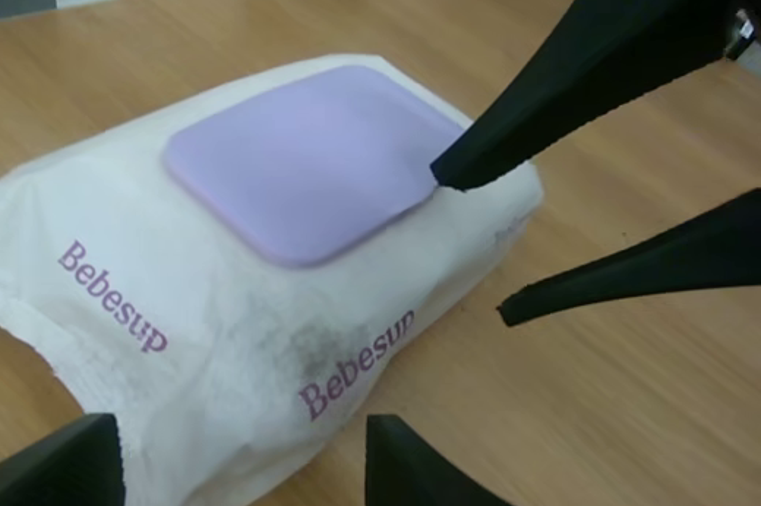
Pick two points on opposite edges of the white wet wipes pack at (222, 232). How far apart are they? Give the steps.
Physical span ≈ 11.9 cm
Edges: (124, 124), (368, 393)
Span in the image = √((368 - 124)² + (393 - 124)²) = 363 px
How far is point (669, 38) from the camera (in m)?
0.113
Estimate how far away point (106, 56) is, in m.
0.320
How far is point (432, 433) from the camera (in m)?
0.227
